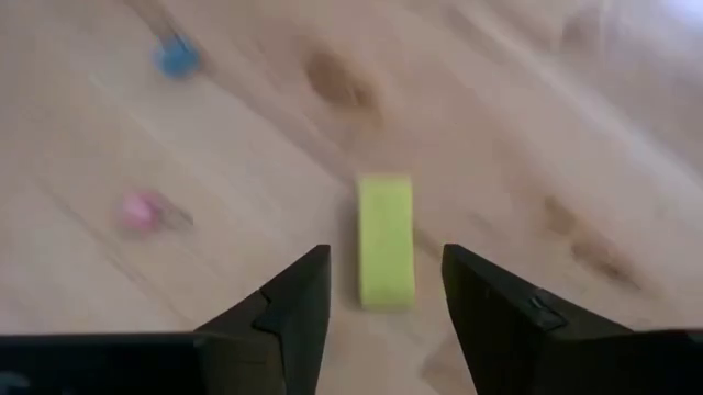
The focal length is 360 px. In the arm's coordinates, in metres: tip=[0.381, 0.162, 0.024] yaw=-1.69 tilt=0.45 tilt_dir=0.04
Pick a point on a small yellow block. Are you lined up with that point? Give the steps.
Small yellow block: at (386, 241)
Where the gripper would land: (391, 253)
Offset right in the image ≈ -0.001 m
Offset up in the image ≈ 0.004 m
Image right, in the arm's axes = (cos(yaw), sin(yaw)) = (cos(-1.69), sin(-1.69)) = (-0.119, -0.993)
Image up, in the arm's axes = (-sin(yaw), cos(yaw)) = (0.993, -0.119)
Move = offset right × image right + offset up × image up = -0.001 × (-0.119, -0.993) + 0.004 × (0.993, -0.119) = (0.004, 0.001) m
Goal = tip + move = (0.381, 0.162) + (0.004, 0.001) = (0.385, 0.163) m
Distance to move = √(0.004² + 0.001²) = 0.004 m
Lined up (within 0.02 m)? 0.004 < 0.02, so yes
